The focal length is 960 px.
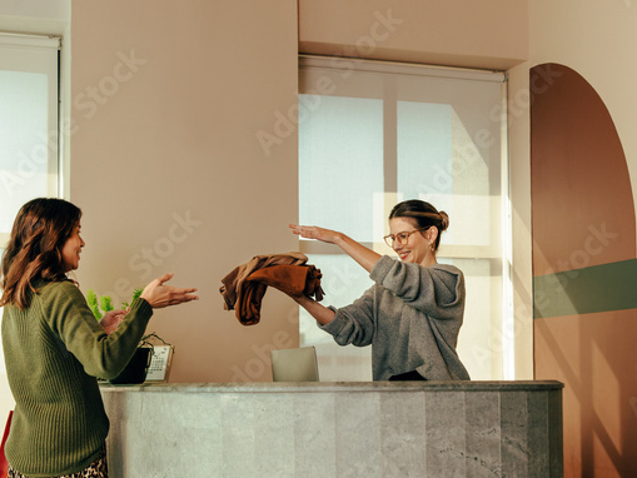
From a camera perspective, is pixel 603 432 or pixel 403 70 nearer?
pixel 603 432

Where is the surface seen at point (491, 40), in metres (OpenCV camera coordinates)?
(0.84, -0.97, 4.67)

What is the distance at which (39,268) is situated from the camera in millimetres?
2764

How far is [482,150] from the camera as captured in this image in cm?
481

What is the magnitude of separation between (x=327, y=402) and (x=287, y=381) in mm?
475

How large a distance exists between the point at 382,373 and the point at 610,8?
6.06 feet

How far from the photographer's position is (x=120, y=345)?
2594 mm

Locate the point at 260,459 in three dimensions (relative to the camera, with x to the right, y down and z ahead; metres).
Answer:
(-0.14, 0.54, 2.36)

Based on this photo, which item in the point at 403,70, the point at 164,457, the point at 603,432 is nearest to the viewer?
the point at 164,457

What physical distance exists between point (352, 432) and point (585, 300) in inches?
80.3

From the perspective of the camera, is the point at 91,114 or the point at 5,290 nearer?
the point at 5,290

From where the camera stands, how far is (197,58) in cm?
432

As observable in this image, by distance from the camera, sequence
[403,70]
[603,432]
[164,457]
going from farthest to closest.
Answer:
1. [403,70]
2. [603,432]
3. [164,457]

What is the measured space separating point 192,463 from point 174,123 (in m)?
2.08

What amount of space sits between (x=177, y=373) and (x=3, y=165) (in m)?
1.22

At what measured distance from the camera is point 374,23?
4.56 metres

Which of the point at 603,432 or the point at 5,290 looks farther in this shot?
the point at 603,432

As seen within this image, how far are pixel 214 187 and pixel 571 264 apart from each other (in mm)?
1601

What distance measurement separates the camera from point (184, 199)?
4226mm

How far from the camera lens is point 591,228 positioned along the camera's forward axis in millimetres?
4011

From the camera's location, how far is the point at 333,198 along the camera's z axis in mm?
4634

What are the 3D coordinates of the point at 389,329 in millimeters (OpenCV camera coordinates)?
(243, 308, 3262)

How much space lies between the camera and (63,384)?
9.01 feet
